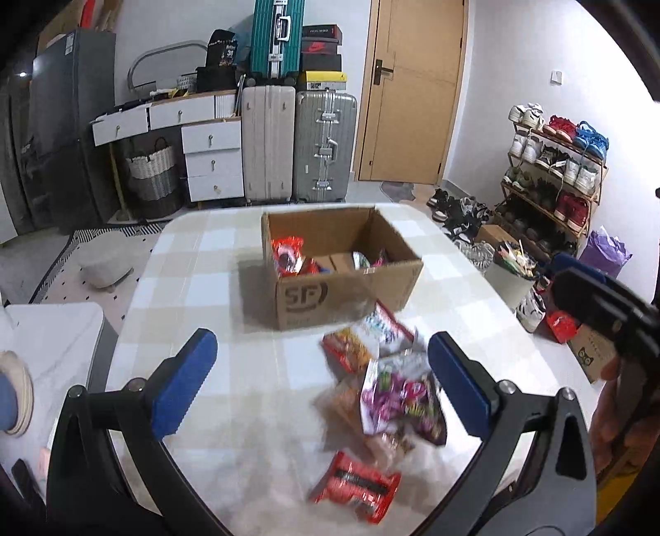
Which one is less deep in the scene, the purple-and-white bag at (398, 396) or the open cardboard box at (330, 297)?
the purple-and-white bag

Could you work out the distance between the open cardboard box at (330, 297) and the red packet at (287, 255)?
118 mm

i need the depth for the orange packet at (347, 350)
309 mm

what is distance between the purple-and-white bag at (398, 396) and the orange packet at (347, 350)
97 mm

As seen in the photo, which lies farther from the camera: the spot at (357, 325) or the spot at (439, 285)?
the spot at (439, 285)

